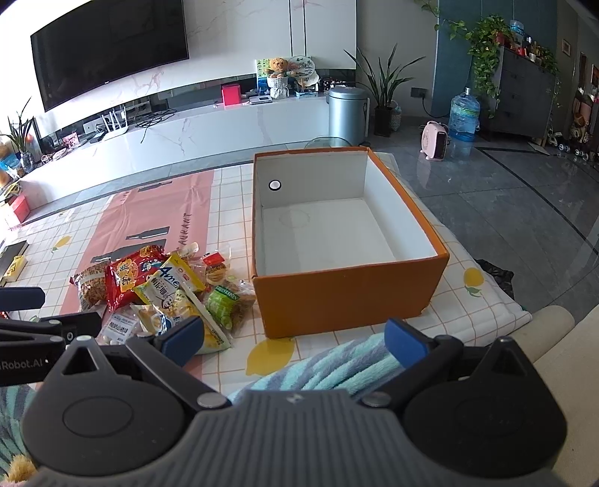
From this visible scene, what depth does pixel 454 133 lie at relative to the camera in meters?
2.020

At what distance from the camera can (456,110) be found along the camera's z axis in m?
1.881

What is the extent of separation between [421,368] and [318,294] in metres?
0.222

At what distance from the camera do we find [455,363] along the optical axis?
7.5cm

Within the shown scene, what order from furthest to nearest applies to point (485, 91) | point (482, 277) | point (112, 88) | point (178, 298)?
point (485, 91) → point (112, 88) → point (482, 277) → point (178, 298)

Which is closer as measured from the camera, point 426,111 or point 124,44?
point 124,44

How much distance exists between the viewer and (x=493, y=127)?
6.472ft

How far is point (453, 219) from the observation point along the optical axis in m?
1.192

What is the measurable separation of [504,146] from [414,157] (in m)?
1.284

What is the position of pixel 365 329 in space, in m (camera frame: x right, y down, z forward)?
(0.089, 0.098, 0.347)

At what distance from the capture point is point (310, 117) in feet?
5.759

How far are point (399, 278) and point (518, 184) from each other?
76.98 inches

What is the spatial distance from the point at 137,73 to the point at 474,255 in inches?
89.48

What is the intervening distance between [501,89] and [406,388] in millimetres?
2867

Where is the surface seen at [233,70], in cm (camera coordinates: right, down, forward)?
(-43.5, -126.7, 162.7)

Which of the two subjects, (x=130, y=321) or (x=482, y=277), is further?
(x=482, y=277)

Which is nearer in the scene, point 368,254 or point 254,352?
point 254,352

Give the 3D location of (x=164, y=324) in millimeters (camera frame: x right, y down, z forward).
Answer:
(-150, 81, 289)

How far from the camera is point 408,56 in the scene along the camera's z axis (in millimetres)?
1746

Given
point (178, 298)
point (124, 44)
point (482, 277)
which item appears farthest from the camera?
point (124, 44)

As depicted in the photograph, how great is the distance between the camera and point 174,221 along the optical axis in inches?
21.22

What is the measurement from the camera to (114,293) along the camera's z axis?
36.4 cm

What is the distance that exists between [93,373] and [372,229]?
48.3cm
